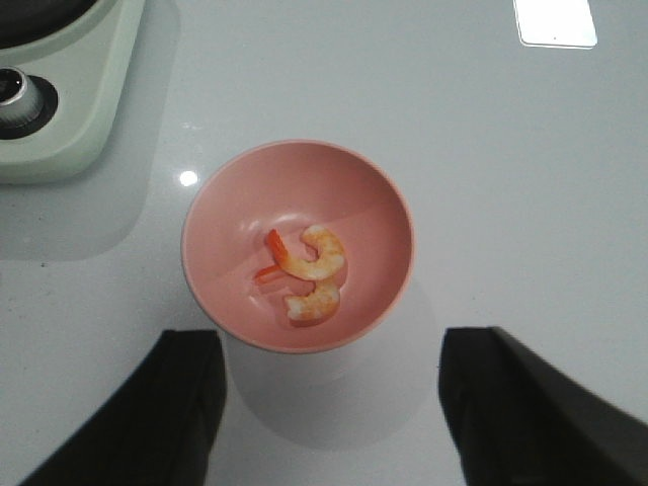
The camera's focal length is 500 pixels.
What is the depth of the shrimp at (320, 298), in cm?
32.1
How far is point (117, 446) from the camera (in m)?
0.078
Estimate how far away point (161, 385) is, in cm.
9.2
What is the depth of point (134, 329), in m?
0.323
